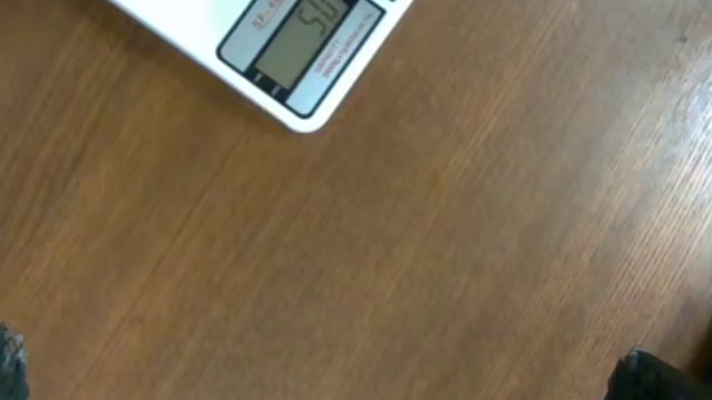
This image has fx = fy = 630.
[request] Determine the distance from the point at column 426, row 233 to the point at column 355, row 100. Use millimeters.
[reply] The distance of the point at column 426, row 233 from the point at column 355, row 100 is about 76 millimeters.
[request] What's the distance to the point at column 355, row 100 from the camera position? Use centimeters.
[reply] The point at column 355, row 100 lies at roughly 31.8 centimeters from the camera.
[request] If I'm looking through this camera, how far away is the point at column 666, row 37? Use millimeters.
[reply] The range from the camera to the point at column 666, row 37 is 328 millimeters.
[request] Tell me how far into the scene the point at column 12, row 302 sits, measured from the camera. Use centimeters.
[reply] In camera coordinates, the point at column 12, row 302 has a depth of 30.4 centimeters.
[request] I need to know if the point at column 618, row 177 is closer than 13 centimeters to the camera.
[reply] No
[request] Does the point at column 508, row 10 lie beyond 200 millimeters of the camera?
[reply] Yes
